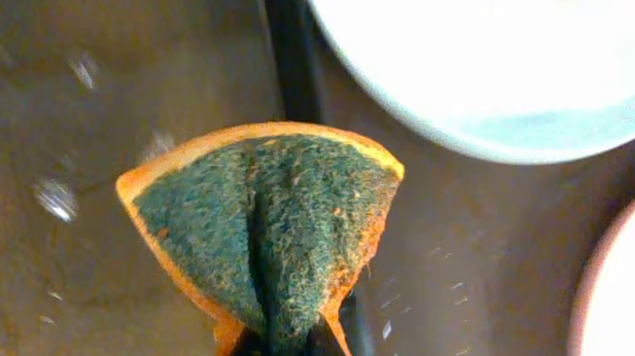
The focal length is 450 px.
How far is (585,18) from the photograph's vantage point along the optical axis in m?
0.177

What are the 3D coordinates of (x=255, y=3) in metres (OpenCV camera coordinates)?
(-0.022, -0.062, 0.160)

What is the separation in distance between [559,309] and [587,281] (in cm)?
1.6

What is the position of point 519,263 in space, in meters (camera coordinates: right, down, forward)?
(0.080, 0.034, 0.184)

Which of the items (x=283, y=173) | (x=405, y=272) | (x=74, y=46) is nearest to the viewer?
(x=283, y=173)

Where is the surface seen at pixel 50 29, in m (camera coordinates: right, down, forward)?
(-0.092, -0.051, 0.149)

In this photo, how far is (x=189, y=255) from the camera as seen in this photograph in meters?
0.082

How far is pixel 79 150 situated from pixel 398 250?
0.123 m

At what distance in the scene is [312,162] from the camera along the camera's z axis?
0.086 meters

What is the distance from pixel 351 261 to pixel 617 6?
164 mm

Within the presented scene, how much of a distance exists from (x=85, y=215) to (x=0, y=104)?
4.8 centimetres

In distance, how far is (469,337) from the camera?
7.21 inches

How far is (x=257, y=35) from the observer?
0.161 m

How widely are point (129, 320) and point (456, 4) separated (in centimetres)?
16.7

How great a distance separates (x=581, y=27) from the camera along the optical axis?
17.7cm

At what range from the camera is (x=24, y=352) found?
0.507 feet

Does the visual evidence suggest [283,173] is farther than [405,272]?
No

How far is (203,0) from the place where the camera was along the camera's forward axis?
157 millimetres

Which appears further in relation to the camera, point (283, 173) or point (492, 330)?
point (492, 330)

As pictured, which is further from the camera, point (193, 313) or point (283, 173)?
point (193, 313)

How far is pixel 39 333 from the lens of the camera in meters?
0.155

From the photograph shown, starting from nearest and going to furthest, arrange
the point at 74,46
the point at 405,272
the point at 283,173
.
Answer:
the point at 283,173 → the point at 74,46 → the point at 405,272

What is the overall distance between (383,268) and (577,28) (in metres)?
0.118
